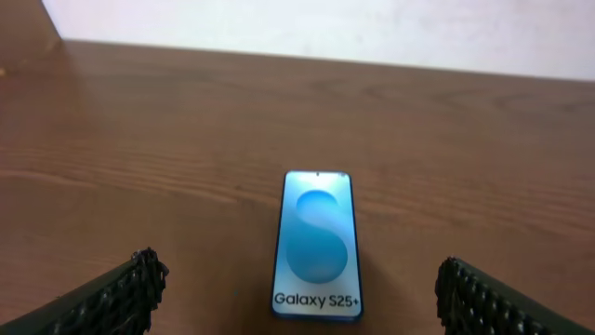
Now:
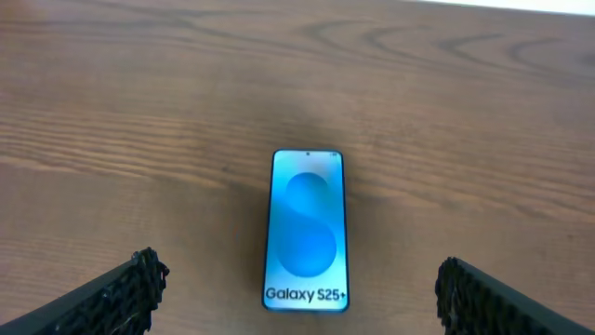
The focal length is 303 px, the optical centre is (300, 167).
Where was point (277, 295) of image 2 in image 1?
[286, 300]
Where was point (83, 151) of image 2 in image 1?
[106, 170]
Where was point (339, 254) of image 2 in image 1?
[351, 262]
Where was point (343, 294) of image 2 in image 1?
[356, 301]
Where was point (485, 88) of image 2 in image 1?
[479, 129]
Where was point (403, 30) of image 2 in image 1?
[399, 86]
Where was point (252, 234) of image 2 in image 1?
[261, 243]
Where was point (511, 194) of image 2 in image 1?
[519, 214]
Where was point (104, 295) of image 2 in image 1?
on the gripper
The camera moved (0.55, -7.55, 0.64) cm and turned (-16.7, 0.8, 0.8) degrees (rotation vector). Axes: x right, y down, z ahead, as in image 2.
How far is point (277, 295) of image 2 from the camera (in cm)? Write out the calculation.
In image 1: (286, 300)
Lens distortion: small
Corrected for the turn = (286, 300) rotated by (16.7, -0.8, -0.8) degrees = (284, 204)
Parallax in y = 204 - 295 = -91 px
Pixels from centre = 204 - 167 = 37 px
Depth = (focal length * move down - pixels from centre * move ahead) / parallax = (303 * (-7.55) - 37 * 0.64) / (-91) = (-2287.65 - 23.68) / (-91) = -2311.33 / (-91) = 25.4 cm
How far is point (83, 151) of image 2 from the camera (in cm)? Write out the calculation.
In image 1: (106, 170)
Lens distortion: small
Corrected for the turn = (106, 170) rotated by (16.7, -0.8, -0.8) degrees = (92, 82)
Parallax in y = 82 - 151 = -69 px
Pixels from centre = 82 - 167 = -85 px
Depth = (focal length * move down - pixels from centre * move ahead) / parallax = (303 * (-7.55) - (-85) * 0.64) / (-69) = (-2287.65 - (-54.4)) / (-69) = -2233.25 / (-69) = 32.4 cm
